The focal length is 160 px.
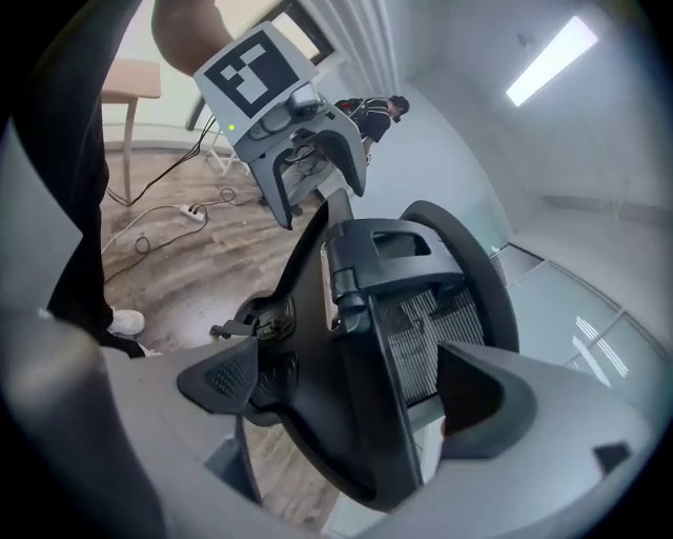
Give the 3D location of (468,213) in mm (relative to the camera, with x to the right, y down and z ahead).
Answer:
(1841, -765, 1809)

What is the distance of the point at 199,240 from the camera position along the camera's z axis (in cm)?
88.1

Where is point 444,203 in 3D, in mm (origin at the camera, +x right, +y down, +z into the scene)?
(1501, -901, 1917)

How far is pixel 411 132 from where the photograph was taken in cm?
170.9

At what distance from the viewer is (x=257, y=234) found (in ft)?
4.255

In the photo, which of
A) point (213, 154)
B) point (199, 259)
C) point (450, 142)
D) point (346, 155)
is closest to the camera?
point (346, 155)

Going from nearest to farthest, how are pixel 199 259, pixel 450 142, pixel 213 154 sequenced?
pixel 199 259, pixel 213 154, pixel 450 142

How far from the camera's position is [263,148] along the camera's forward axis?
5.18 inches

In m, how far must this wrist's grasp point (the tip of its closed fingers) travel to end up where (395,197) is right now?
2.488

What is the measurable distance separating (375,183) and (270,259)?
1.893m

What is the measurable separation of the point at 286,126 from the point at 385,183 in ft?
7.965

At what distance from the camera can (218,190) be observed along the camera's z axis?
115.8 cm

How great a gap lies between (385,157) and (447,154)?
88.3 cm

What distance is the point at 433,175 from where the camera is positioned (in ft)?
6.012

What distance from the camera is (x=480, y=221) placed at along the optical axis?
1.772 meters

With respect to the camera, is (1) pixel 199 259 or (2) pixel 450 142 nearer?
(1) pixel 199 259

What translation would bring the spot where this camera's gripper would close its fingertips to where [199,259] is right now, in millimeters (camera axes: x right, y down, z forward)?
(-898, -103, 730)

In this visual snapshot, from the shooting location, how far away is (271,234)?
1.431 metres

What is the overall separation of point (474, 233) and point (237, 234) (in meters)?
2.901

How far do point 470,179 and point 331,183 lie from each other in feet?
6.867

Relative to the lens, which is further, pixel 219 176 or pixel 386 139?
pixel 386 139

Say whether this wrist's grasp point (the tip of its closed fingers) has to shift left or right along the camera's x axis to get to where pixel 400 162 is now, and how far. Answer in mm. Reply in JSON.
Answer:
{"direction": "right", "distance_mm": 894}

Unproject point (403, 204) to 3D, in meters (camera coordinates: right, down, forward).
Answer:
(0.963, -0.927, 2.167)

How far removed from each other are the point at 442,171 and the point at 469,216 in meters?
0.745

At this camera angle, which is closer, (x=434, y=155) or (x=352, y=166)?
(x=352, y=166)

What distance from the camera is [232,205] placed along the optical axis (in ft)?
4.010
